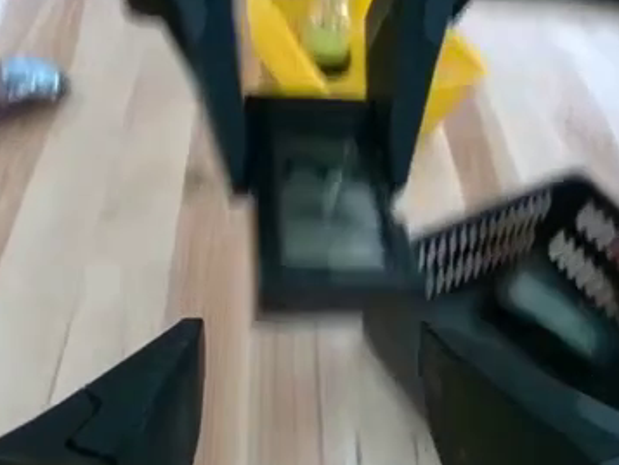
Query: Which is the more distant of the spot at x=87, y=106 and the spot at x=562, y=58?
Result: spot at x=562, y=58
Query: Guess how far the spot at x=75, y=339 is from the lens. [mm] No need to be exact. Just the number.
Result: 259
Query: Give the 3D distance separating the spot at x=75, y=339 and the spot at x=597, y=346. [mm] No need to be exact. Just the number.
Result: 259
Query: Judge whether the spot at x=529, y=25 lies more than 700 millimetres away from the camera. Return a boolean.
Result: false
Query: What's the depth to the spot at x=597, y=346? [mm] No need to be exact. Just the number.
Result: 296
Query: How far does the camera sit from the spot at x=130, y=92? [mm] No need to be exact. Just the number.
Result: 377
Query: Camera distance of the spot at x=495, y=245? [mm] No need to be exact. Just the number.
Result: 308
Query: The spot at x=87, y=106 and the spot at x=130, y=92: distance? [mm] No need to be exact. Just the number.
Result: 31
